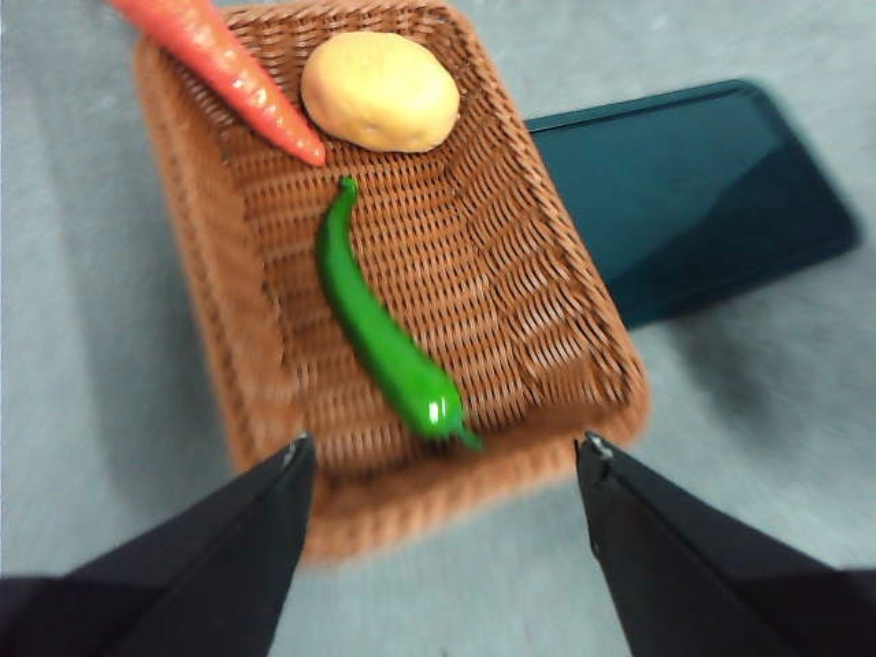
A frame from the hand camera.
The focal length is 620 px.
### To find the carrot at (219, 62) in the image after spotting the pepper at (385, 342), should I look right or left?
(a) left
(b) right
a

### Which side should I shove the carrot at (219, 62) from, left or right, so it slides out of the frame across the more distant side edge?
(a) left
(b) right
a

